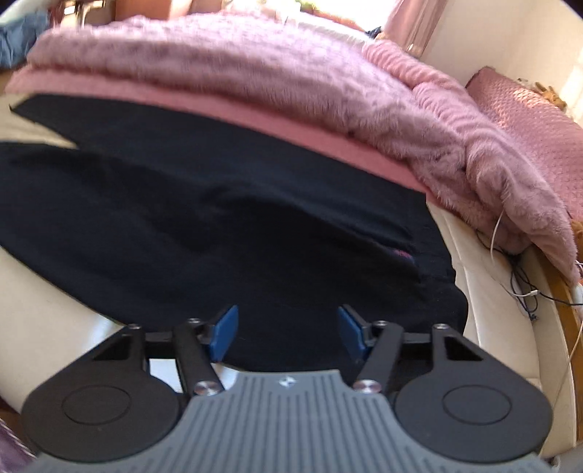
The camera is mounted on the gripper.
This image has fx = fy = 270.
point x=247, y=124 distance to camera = 43.2 centimetres
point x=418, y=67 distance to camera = 105.0 centimetres
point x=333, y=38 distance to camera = 164.7 centimetres
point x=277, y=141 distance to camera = 41.0 centimetres
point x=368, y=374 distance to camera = 6.1 centimetres
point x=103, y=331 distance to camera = 17.2 centimetres
